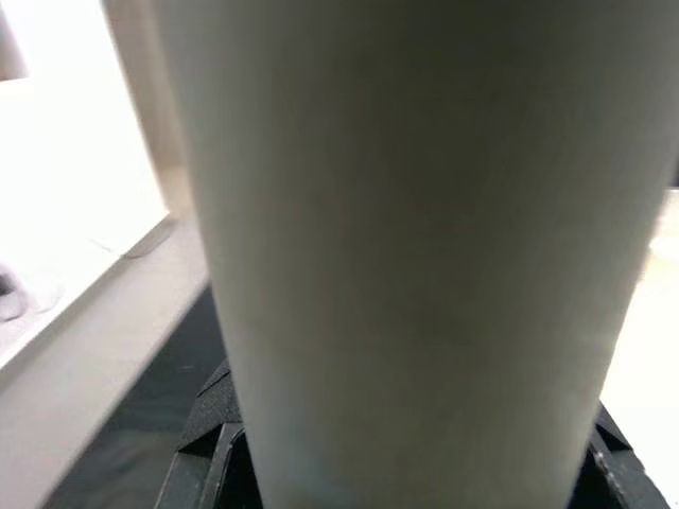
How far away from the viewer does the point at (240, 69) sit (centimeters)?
4.0
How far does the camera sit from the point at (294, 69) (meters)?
0.039
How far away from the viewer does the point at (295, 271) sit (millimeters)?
47
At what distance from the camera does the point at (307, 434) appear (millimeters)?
57
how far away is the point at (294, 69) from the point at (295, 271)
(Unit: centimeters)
2.1
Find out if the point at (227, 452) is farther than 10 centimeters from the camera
No.
